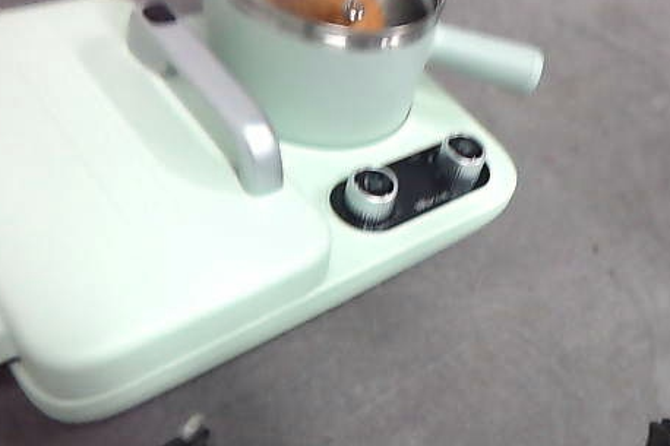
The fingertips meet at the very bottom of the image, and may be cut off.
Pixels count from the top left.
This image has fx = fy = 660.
Measured sideways from the fingers, the position of the pot at pixel (329, 67) is 0.064 m left.
The along-axis distance from the fingertips to the pot at pixel (329, 67) works out to 0.320 m.
